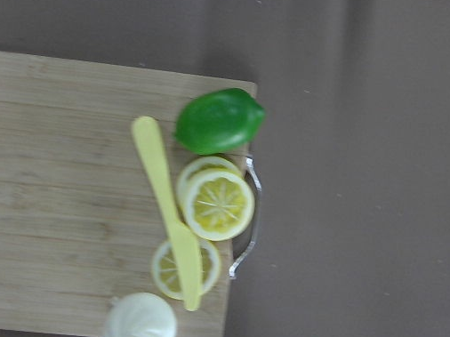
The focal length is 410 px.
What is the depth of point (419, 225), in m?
0.388
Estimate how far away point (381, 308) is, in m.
0.391
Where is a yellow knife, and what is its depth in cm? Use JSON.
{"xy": [147, 135], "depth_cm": 34.3}
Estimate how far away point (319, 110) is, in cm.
37.5
